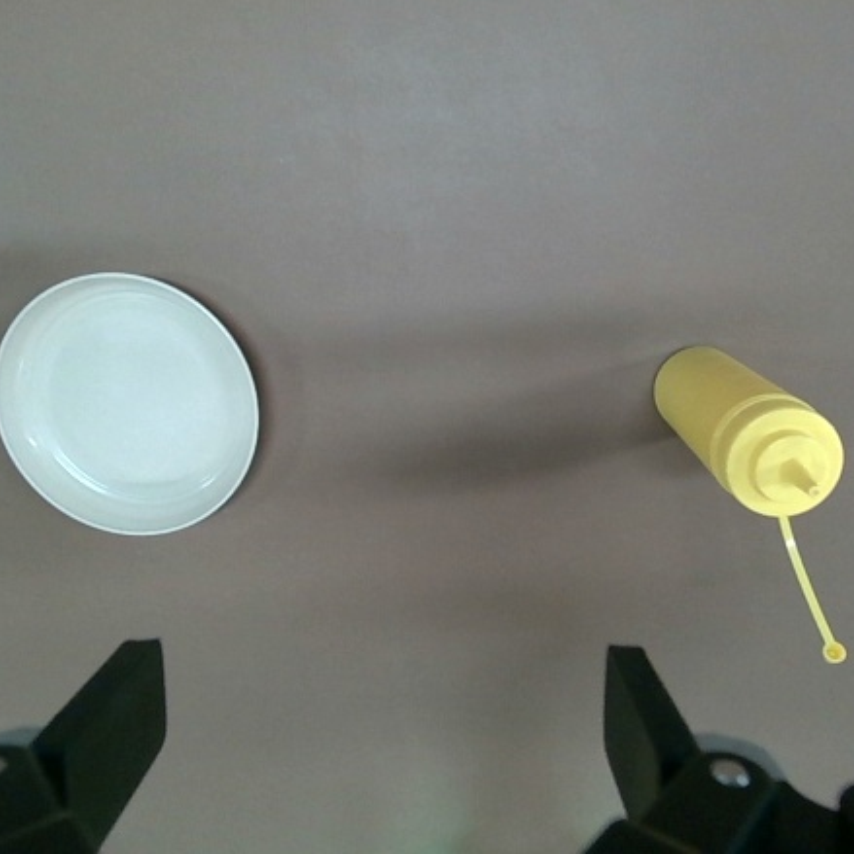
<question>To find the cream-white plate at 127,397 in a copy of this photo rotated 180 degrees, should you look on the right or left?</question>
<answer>Right.</answer>
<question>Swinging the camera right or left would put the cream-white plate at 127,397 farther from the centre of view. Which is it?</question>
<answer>Right.</answer>
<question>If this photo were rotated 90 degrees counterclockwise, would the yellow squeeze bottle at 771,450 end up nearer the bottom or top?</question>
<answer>Top.</answer>
